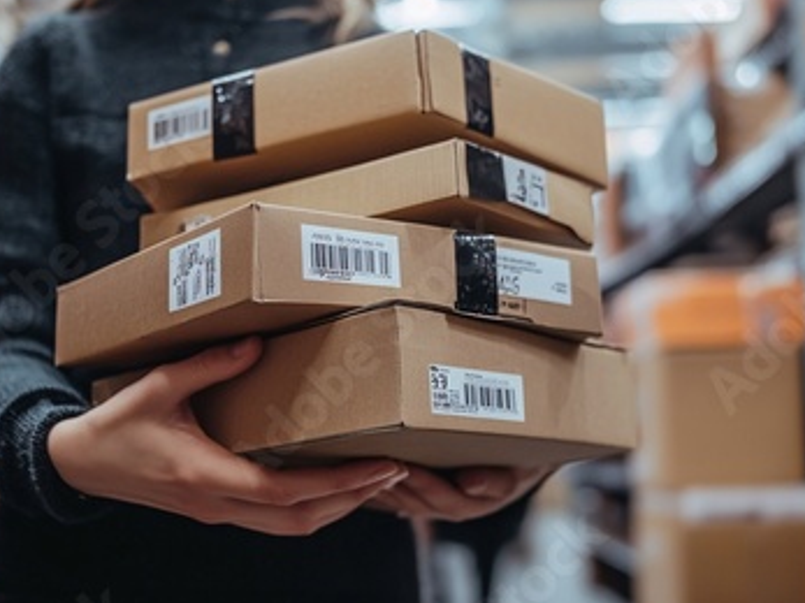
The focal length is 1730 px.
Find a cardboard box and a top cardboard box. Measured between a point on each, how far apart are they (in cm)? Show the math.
Cardboard box: pixel (312, 284), depth ≈ 85.9 cm
Top cardboard box: pixel (356, 117), depth ≈ 93.5 cm
Difference across the image ≈ 9.3 cm
Depth difference = 93.5 - 85.9 = 7.6 cm
Total distance = sqrt(difference across the image^2 + depth difference^2) = sqrt(9.3^2 + 7.6^2) = 12.0 cm
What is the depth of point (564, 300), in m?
0.947
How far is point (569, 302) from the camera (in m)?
0.949
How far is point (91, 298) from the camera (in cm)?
92.6
